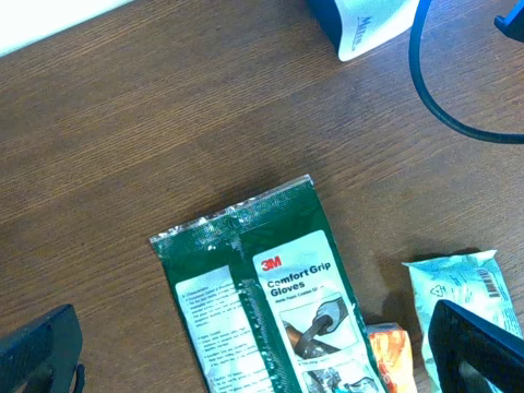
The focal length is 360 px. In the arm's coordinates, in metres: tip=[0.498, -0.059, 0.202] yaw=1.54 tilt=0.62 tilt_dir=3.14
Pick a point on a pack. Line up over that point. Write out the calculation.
Pack: pixel (268, 305)
Spot straight below the gripper: (259, 280)
Gap right in the image ≈ 0.007 m
Gap up in the image ≈ -0.019 m
Image right, in the arm's axes = (cos(yaw), sin(yaw)) = (cos(1.54), sin(1.54)) = (0.031, 1.000)
Image up, in the arm's axes = (-sin(yaw), cos(yaw)) = (-1.000, 0.031)
Move = gap right × image right + gap up × image up = 0.007 × (0.031, 1.000) + (-0.019) × (-1.000, 0.031) = (0.019, 0.006) m
Target = tip + move = (0.498, -0.059) + (0.019, 0.006) = (0.517, -0.053) m
Length of the move = √(0.019² + 0.006²) = 0.01992 m
Lined up already (within 0.02 m)? 0.01992 < 0.02, so yes
